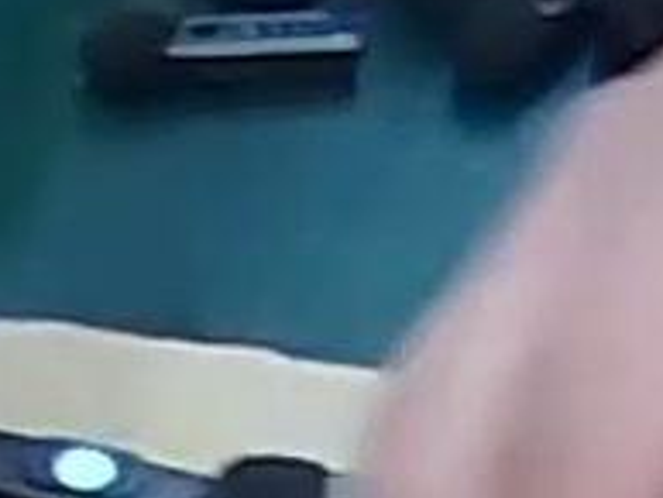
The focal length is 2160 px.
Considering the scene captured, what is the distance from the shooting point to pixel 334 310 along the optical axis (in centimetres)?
49.2

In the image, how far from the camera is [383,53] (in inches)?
19.84

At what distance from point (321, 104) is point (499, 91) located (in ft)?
0.137

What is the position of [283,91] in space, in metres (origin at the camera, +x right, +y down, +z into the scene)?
(-0.011, -0.037, 0.506)

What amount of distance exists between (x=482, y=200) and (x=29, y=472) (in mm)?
146

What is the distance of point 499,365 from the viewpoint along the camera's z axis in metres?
0.205

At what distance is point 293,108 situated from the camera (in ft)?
1.660

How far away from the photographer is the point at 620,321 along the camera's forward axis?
20.1cm

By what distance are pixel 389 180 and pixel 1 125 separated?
9.2 cm

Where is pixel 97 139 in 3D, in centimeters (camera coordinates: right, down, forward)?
(-5.5, -2.6, 50.9)

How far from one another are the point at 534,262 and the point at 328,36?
30.2 cm

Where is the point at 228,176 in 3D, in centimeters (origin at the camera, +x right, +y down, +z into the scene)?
(-2.4, -1.7, 50.4)

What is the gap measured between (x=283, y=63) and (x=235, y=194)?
0.033 meters

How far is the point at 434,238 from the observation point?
19.40 inches

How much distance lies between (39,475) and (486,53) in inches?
6.70

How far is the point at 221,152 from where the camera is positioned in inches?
19.94

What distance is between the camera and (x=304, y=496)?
382 mm

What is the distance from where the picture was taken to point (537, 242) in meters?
0.212
